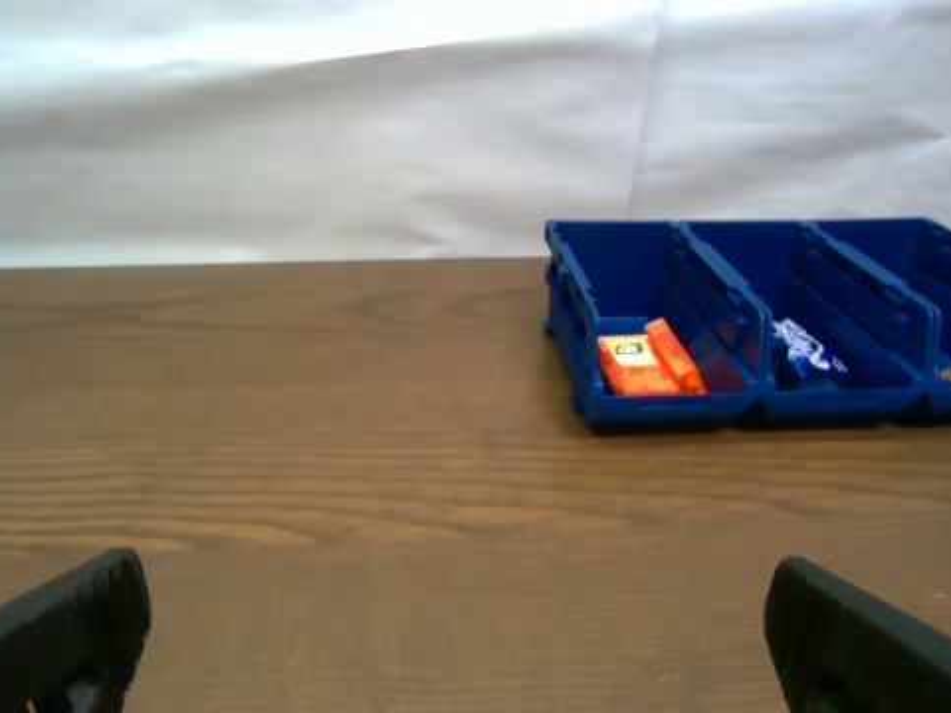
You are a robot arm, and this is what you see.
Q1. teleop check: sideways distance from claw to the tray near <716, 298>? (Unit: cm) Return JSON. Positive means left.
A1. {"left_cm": -15.0}

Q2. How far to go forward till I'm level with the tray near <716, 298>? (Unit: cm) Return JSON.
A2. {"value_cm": 31.4}

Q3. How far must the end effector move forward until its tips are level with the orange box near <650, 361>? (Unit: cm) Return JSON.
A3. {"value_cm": 29.4}

